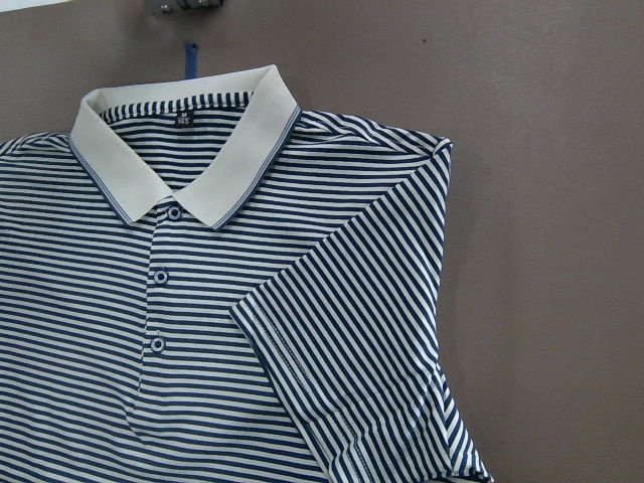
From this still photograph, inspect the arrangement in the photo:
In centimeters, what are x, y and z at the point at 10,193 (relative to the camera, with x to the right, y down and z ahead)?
(-26.4, -3.9, 39.1)

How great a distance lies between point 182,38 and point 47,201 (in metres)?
0.174

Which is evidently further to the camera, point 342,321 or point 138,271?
point 138,271

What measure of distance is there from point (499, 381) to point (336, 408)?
0.350ft

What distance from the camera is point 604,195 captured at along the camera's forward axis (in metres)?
0.303

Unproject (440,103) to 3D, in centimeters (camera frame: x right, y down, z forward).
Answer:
(8.4, -9.9, 33.5)

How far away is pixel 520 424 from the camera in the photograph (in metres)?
0.292

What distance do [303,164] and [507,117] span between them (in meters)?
0.147

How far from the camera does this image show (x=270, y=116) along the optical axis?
345 millimetres

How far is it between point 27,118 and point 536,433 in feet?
1.525

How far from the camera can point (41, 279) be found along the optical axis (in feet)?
1.215

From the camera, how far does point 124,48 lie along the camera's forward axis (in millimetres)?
394

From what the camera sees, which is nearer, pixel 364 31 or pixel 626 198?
pixel 626 198

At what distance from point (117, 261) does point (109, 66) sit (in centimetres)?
16.8

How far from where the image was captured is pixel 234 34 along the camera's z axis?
1.233 ft

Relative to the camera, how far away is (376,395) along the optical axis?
0.305 meters

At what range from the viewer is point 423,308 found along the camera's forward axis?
299 millimetres

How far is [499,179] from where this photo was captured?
1.046 ft

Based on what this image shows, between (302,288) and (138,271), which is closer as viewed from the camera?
(302,288)

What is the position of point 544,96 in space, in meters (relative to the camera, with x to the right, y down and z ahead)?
(0.153, -0.099, 0.321)

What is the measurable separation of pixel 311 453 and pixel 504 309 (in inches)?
6.28
